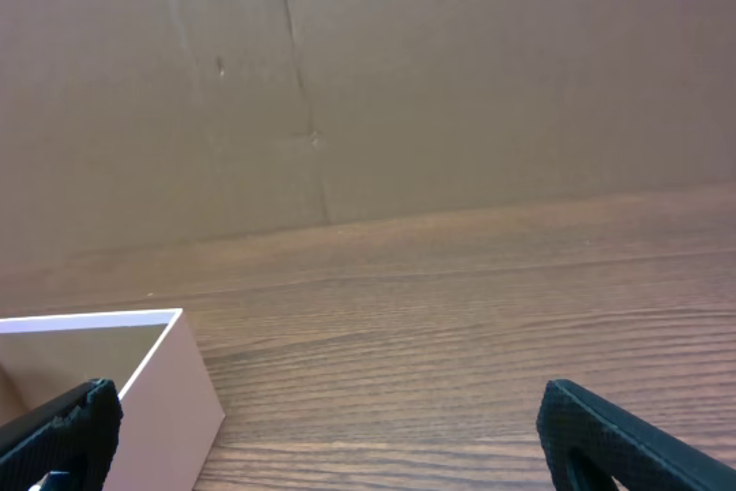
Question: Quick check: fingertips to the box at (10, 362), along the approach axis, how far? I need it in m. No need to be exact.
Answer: Around 0.21 m forward.

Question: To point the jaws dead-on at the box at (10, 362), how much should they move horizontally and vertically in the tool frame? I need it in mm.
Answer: Move the gripper 251 mm to the left and 160 mm down.

